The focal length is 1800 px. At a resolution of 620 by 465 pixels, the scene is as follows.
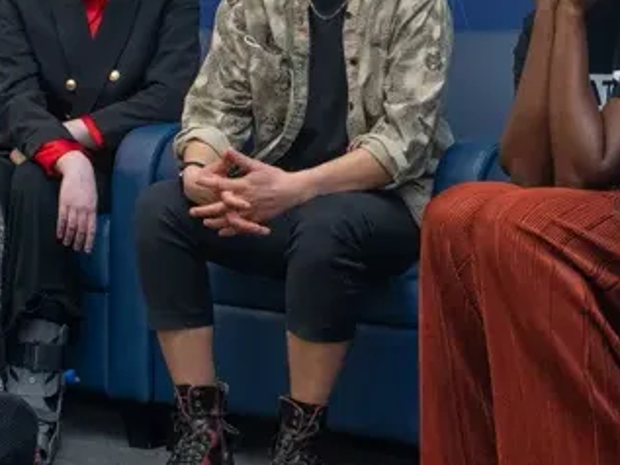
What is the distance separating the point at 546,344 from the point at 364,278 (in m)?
0.63

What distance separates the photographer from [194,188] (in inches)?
114

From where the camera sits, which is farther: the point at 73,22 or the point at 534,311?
the point at 73,22

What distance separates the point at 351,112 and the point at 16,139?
76cm

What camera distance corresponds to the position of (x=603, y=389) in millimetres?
2252

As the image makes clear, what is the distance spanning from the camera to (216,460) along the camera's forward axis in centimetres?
291

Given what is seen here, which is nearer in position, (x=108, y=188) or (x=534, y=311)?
(x=534, y=311)

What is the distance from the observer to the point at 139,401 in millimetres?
3303

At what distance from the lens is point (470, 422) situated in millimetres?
2460

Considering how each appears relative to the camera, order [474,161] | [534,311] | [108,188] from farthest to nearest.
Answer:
[108,188]
[474,161]
[534,311]

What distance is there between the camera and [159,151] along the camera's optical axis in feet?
10.5

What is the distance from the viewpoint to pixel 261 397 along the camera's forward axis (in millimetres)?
3168

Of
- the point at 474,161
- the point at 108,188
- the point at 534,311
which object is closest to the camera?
the point at 534,311

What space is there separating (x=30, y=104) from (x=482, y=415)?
132 centimetres

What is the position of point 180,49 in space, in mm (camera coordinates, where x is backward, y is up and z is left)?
(-3516, 358, 253)

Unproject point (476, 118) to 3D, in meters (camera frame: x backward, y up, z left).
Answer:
(-3.36, 0.21, -0.31)

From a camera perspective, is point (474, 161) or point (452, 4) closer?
point (474, 161)

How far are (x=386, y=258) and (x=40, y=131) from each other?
0.82 metres

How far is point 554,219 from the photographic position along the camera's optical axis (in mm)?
2291

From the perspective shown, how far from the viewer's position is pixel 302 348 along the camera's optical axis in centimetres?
283

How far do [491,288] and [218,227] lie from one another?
2.24 ft

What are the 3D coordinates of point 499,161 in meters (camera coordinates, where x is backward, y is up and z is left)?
(-2.68, 0.11, -0.28)

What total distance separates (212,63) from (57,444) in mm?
754
